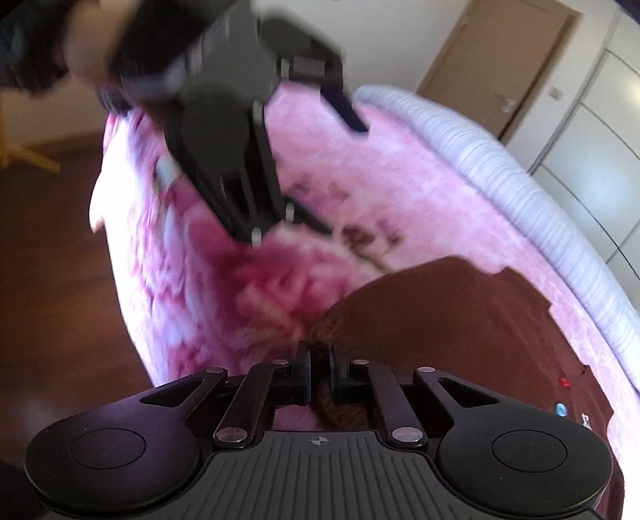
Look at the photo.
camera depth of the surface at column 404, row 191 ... 43.6 centimetres.
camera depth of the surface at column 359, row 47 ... 139.7 centimetres.
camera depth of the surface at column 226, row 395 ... 8.1 centimetres.
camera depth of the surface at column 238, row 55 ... 13.7 centimetres.
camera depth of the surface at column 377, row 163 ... 48.1 centimetres.
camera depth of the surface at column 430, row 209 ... 43.6 centimetres.
